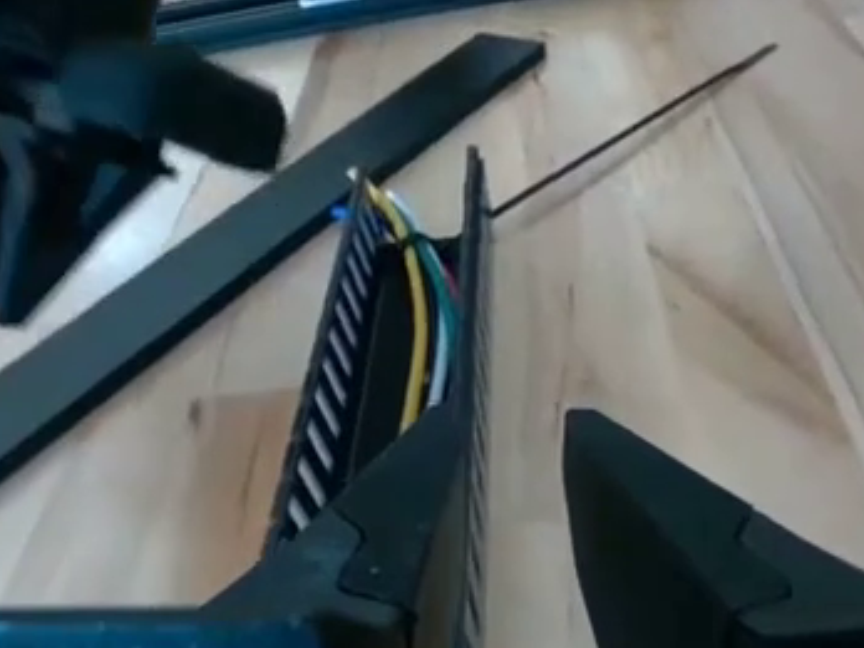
<question>Numbering them 1 and 2 from the left in this photo, which gets number 1, the bar near [212, 271] or the thin black strip near [636, 127]?</question>
<answer>the bar</answer>
<question>Is pulling the bar near [212, 271] to the left in the photo a way to move it away from the thin black strip near [636, 127]?</question>
<answer>yes</answer>
<question>If objects in the photo were listed from top to bottom, which of the bar near [212, 271] or the thin black strip near [636, 127] would come later?</question>
<answer>the bar</answer>
